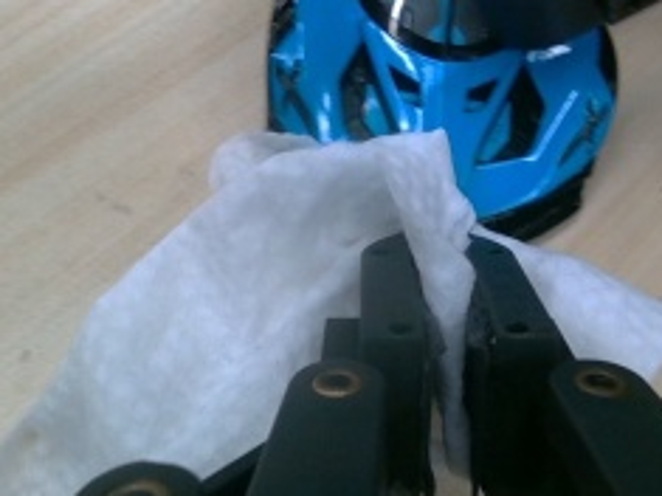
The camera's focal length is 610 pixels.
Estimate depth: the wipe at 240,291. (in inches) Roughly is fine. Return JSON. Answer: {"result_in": 4}
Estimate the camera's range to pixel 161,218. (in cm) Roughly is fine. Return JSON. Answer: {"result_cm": 12}
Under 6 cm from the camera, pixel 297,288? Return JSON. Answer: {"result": false}
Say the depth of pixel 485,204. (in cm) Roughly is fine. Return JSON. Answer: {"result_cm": 11}
